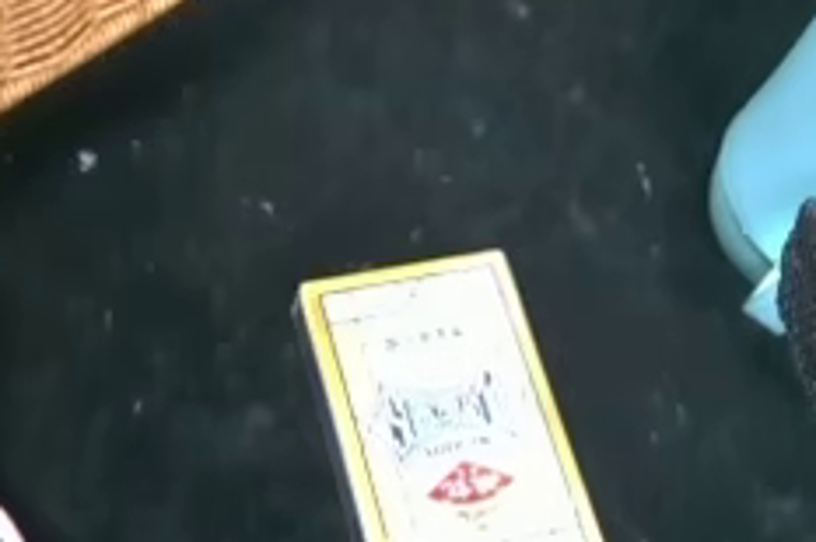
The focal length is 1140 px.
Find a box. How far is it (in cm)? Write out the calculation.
Location: (453, 435)
Edges: (343, 460), (557, 409)
Size in pixels = sqrt((557 - 343)**2 + (460 - 409)**2) = 220 px
True size ~ 6.2 cm
Distance = focal length * true size / size in pixels = 1140 * 6.2 / 220 = 32.1 cm
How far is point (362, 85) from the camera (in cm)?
37.4
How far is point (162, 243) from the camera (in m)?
0.341
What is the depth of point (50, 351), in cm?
32.2
